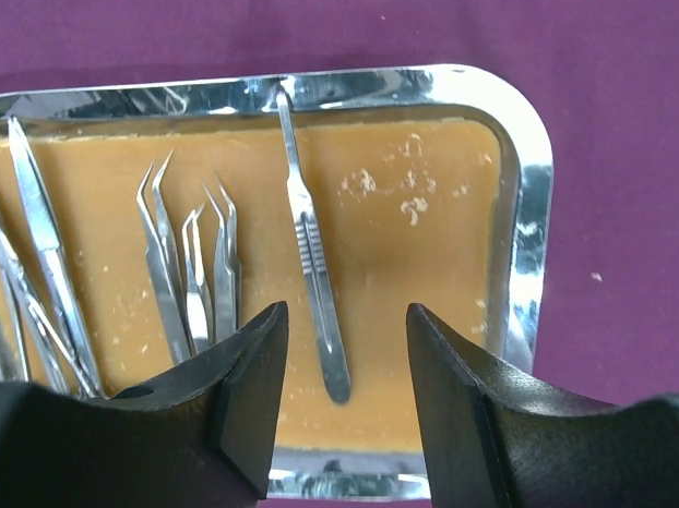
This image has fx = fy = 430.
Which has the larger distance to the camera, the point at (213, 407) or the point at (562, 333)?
the point at (562, 333)

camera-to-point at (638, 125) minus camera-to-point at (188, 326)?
approximately -1.3 inches

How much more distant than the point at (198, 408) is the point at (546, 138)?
approximately 3.2 inches

